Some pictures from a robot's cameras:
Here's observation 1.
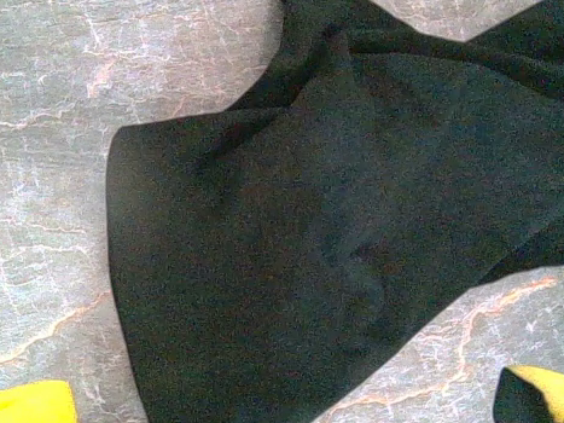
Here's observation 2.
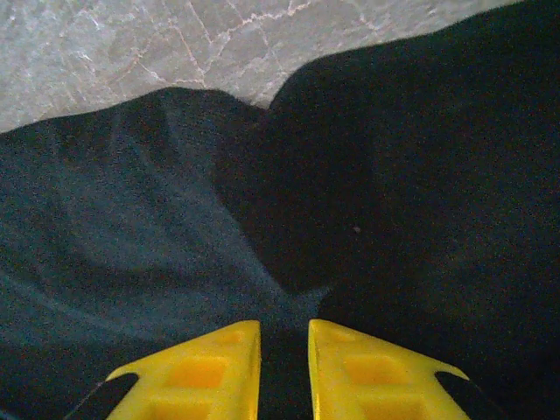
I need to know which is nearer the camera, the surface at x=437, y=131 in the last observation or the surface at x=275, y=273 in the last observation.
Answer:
The surface at x=437, y=131 in the last observation.
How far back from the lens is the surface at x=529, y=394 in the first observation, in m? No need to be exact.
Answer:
0.08 m.
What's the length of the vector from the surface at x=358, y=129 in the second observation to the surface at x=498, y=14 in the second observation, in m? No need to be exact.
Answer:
0.04 m.
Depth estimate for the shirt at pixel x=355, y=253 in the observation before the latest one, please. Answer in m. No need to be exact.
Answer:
0.31 m.
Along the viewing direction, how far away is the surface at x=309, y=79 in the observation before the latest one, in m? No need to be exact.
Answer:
0.29 m.
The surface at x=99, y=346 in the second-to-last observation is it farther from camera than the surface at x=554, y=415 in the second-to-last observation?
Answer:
Yes.
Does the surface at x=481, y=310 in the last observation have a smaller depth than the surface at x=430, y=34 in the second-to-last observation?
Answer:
Yes.
